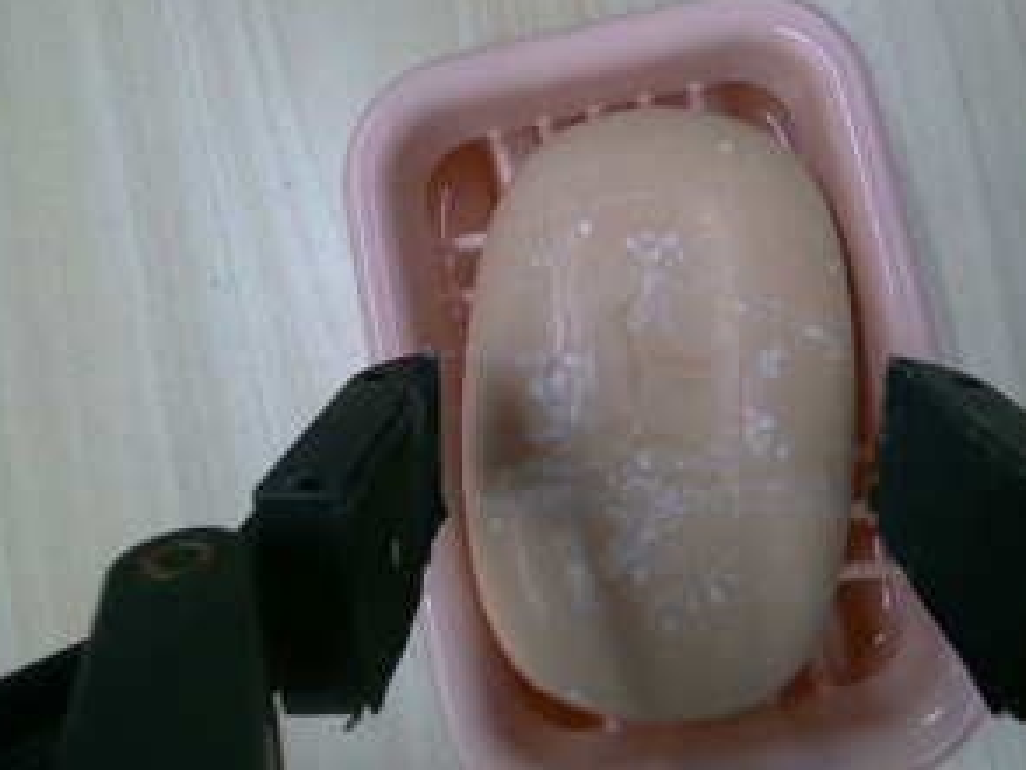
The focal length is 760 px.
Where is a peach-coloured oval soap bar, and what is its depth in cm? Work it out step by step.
Location: (660, 393)
Opposite edges: (658, 110), (658, 719)
Apparent size = 719 − 110 = 609 px
Actual size ≈ 8.9 cm
Depth = focal length × actual size / apparent size = 760 × 8.9 / 609 = 11.1 cm
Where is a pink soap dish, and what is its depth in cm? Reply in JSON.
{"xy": [737, 54], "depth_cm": 11.9}
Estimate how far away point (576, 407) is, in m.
0.105
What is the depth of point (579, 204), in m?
0.108
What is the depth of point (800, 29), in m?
0.117
